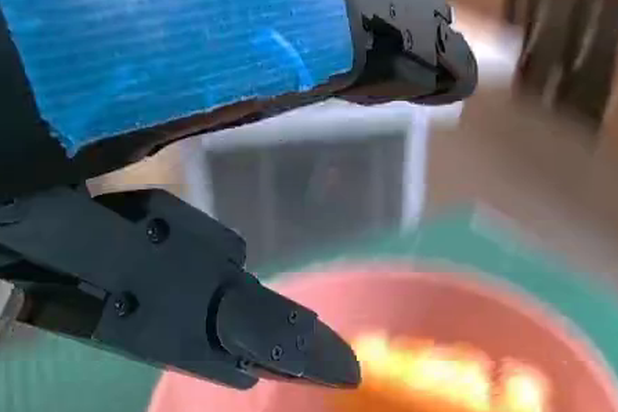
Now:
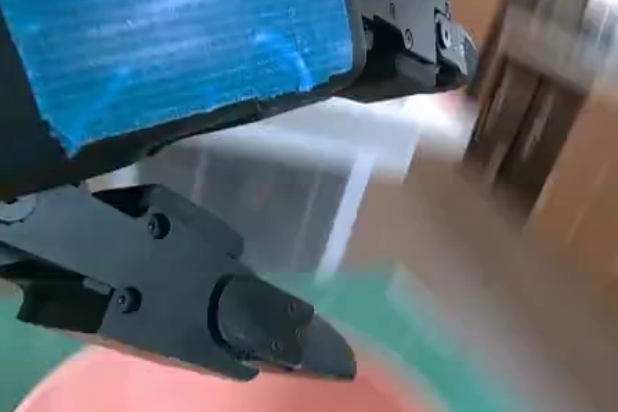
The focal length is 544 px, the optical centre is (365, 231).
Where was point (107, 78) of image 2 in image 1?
on the gripper
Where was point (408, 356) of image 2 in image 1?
[509, 276]
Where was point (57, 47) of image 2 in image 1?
on the gripper
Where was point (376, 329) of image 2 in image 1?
[470, 259]
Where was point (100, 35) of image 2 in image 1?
on the gripper
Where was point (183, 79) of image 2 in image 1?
on the gripper
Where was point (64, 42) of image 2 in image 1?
on the gripper
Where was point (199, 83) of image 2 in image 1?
on the gripper
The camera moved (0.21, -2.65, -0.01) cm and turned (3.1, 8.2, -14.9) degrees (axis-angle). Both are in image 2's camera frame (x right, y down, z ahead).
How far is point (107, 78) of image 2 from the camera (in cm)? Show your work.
Match in image 1: it moves with the camera, so can't triangulate
Estimated depth ≈ 5.6 cm
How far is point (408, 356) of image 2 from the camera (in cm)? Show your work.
Match in image 1: (509, 276)
Lens distortion: small
Corrected for the turn = (509, 276) rotated by (-3.1, -8.2, 14.9) degrees = (410, 329)
Parallax in y = 329 − 356 = -27 px
Pixels from centre = 329 − 231 = 98 px
Depth = (focal length × move down − pixels from centre × move ahead) ÷ parallax = (544 × (-2.65) − 98 × (-0.01)) ÷ (-27) = (-1441.6 − (-0.98)) ÷ (-27) = -1440.62 ÷ (-27) = 53.4 cm
